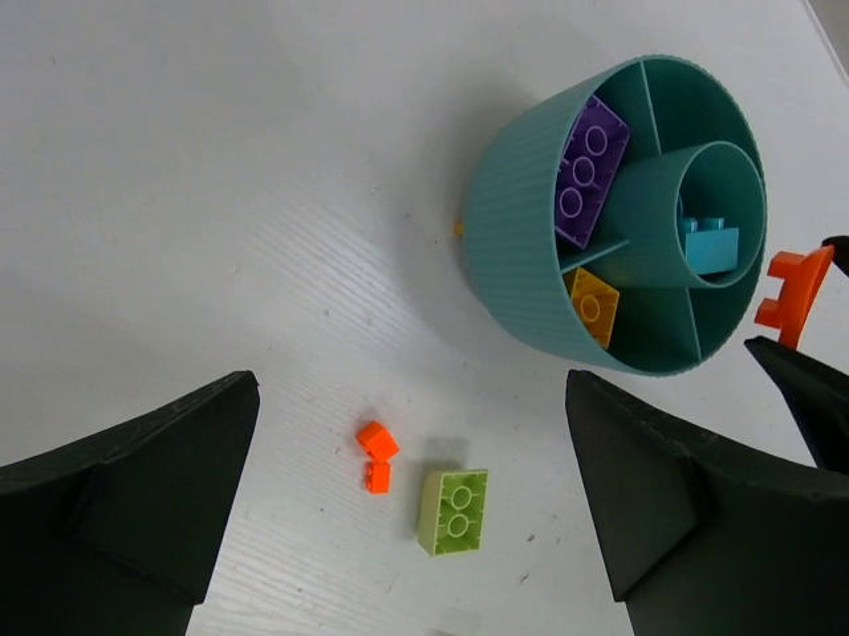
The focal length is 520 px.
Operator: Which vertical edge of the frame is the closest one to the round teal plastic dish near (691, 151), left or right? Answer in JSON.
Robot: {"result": "right"}
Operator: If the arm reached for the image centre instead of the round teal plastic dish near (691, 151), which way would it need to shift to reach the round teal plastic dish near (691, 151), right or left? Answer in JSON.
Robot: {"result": "right"}
